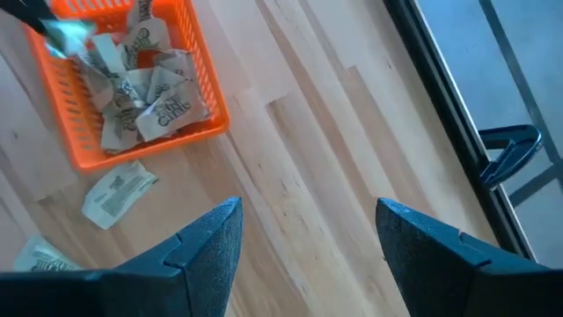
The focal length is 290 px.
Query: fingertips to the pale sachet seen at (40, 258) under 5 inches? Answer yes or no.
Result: No.
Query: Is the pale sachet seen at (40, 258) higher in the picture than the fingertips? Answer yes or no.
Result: No.
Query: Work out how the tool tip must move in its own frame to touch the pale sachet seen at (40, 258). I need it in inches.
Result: Shift 8.5 inches left, 4.1 inches down and 3.7 inches forward.
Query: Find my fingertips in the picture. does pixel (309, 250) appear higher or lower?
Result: In the picture, pixel (309, 250) appears lower than the fingertips.
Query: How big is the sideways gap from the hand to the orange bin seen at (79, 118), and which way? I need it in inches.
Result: Close to 6.7 inches left.
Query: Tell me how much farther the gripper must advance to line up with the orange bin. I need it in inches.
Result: The orange bin is 4.6 inches ahead.
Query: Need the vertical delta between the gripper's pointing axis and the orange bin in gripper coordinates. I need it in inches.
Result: Shift 0.4 inches up to line up.
